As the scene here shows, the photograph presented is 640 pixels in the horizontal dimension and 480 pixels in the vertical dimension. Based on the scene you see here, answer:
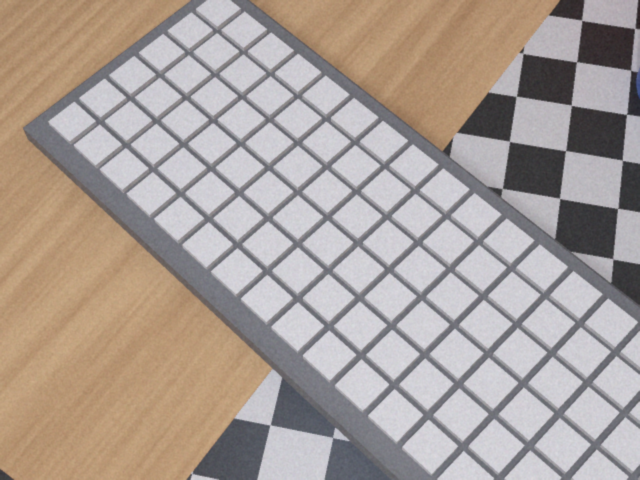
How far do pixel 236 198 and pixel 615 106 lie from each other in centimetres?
19.5

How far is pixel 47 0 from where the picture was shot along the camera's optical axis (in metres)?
0.579

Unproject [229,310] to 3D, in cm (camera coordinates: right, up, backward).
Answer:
(-3.9, -3.1, -47.8)

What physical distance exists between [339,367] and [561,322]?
9.7 cm

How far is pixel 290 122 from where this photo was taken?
0.521m

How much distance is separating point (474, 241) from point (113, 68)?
0.197 meters

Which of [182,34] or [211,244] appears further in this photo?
[182,34]

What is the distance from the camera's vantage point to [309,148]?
51.4 cm

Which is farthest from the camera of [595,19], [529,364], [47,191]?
[595,19]

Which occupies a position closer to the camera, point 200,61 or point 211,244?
point 211,244

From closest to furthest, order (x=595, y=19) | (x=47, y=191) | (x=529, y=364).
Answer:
(x=529, y=364), (x=47, y=191), (x=595, y=19)

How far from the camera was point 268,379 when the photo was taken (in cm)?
47.8

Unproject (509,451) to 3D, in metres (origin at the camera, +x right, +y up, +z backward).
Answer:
(0.077, -0.085, -0.444)

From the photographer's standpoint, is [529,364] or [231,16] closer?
[529,364]

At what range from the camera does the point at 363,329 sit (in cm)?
47.0

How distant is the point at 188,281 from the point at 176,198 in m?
0.042

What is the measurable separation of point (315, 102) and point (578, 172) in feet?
0.428

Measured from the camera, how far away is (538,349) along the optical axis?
465 millimetres

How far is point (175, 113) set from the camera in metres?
0.524

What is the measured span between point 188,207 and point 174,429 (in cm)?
10.1

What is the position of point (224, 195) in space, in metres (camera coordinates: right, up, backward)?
(-0.044, 0.020, -0.502)

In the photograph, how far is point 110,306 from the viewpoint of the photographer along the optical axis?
49.5 cm

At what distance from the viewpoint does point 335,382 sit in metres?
0.462
